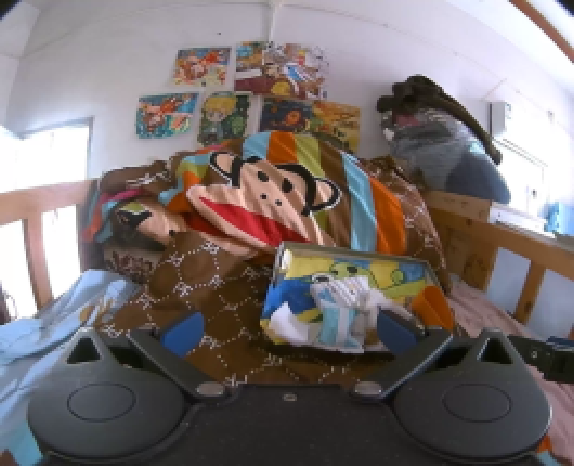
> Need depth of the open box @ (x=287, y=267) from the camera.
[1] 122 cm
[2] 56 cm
[2]
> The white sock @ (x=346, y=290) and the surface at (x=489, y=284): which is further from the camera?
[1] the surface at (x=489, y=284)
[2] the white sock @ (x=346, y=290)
[1]
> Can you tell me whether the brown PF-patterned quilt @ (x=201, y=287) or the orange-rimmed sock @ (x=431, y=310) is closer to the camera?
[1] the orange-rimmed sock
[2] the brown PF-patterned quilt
[1]
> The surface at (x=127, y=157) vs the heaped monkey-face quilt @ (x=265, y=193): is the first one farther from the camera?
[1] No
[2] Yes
[2]
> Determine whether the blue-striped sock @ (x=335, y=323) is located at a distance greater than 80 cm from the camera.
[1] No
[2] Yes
[1]
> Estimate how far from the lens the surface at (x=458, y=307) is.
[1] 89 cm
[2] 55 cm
[2]
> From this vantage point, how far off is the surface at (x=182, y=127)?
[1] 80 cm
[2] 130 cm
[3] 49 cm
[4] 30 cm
[2]
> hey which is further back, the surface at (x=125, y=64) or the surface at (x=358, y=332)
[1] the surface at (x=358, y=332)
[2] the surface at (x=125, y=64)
[2]
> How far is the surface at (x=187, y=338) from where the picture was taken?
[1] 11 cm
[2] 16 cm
[1]
